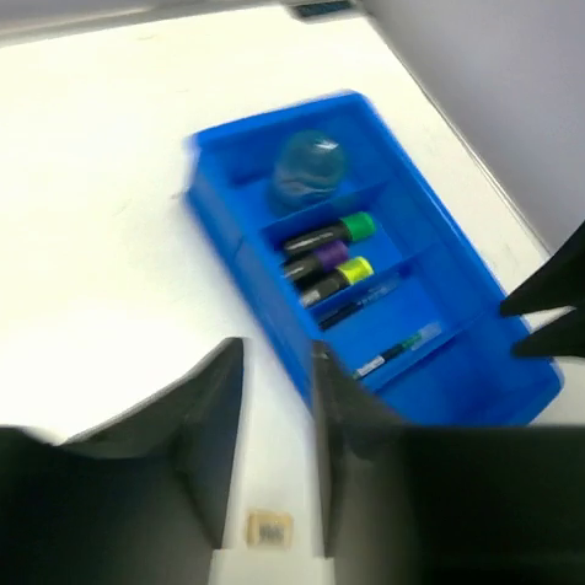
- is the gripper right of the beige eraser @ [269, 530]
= Yep.
